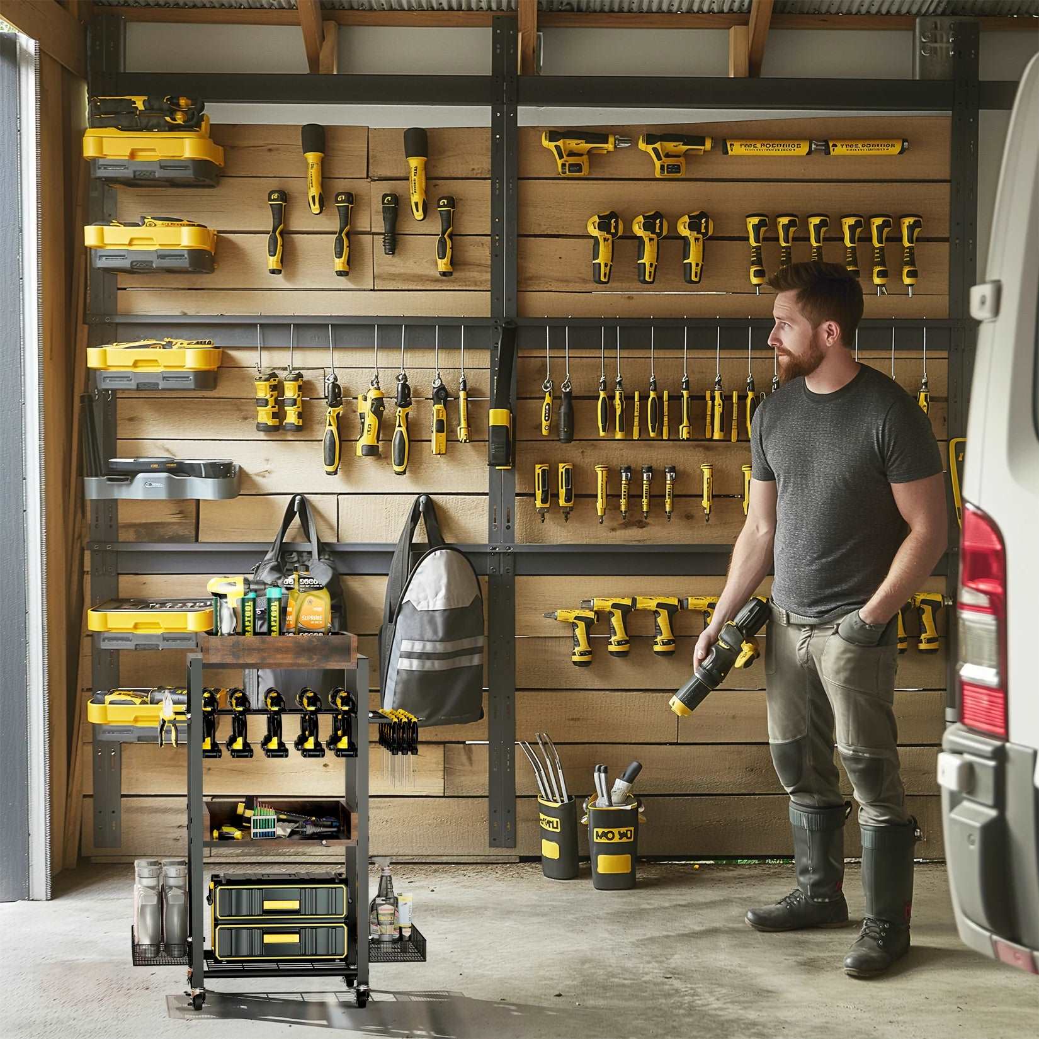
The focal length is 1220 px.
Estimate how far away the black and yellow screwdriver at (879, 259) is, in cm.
441.0
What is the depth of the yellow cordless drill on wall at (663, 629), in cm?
445.7
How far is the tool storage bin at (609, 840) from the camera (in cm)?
420.7
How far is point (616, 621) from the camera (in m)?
4.45
